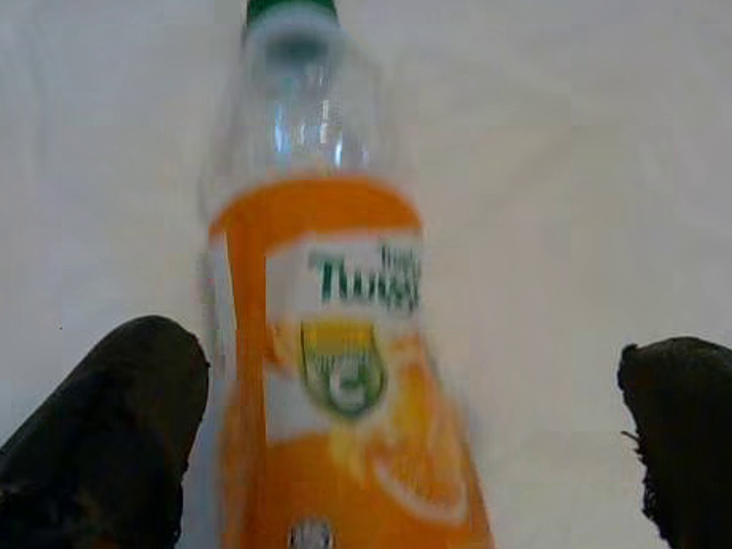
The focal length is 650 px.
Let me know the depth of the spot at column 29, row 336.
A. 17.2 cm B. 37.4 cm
A. 17.2 cm
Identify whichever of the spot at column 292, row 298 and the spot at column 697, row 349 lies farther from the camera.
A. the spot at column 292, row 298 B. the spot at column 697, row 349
A. the spot at column 292, row 298
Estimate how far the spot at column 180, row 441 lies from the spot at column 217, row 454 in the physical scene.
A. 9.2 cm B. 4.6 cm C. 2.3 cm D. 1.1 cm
A. 9.2 cm
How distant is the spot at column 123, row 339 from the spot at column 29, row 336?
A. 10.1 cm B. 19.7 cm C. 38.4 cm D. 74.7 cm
A. 10.1 cm
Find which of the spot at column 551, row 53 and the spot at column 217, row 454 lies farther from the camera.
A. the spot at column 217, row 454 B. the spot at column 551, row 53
B. the spot at column 551, row 53
